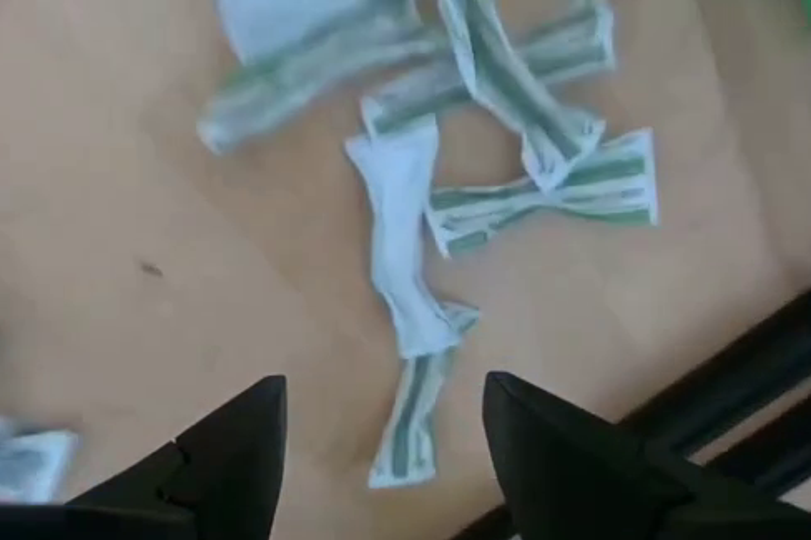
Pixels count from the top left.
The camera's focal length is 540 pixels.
how far should the hand go to the side and up or down to be in front of the green-striped packet seen at <607, 193>
(Unit: inches)
Answer:
right 3.8; up 0.9
Quick check: fingertips to the green-striped packet seen at <607, 193>, along the approach axis, how far? (Unit: inches) Number only.
Answer:
4.5
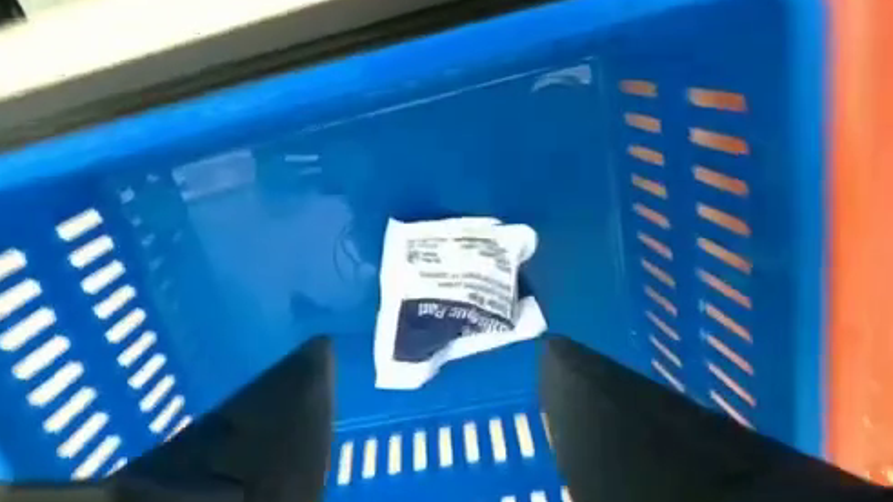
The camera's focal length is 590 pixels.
how far should the hand go to the side and up or down to be in front of the blue bin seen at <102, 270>
(Unit: inches)
Answer:
left 3.1; up 0.1
Quick check: fingertips to the blue bin, along the approach axis, how far? (Unit: inches) Number only.
Answer:
1.4
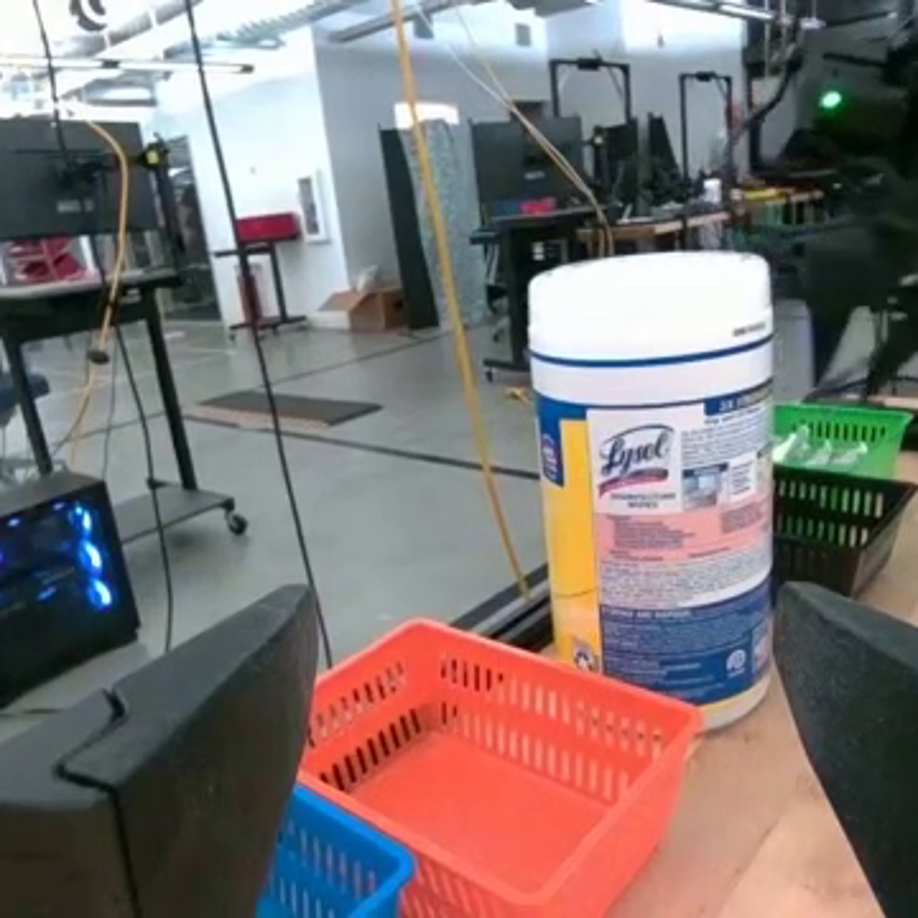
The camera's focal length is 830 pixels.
how far should the hand go to the side and up or down to be in front of the blue bin seen at <342, 870>
(Unit: inches)
Answer:
left 2.0; down 6.3
Quick check: fingertips to the orange bin seen at <506, 756>, along the approach axis, how far? (Unit: inches) Number only.
Answer:
8.4
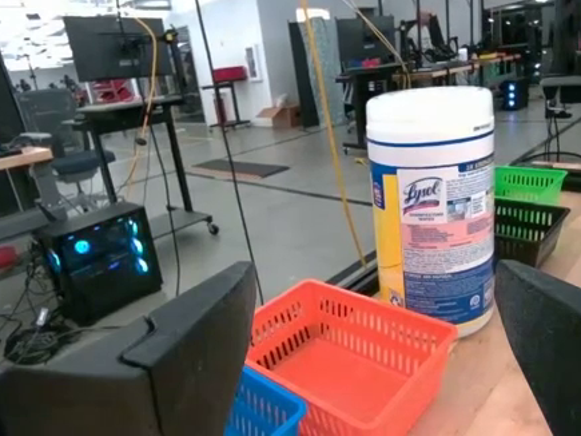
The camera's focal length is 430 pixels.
how far should the hand go to the side and up or down to be in front of the blue bin seen at <269, 411>
(Unit: inches)
Answer:
left 2.0; down 6.3
Quick check: fingertips to the blue bin seen at <269, 411>, along the approach axis, how far? (Unit: inches) Number only.
Answer:
4.4
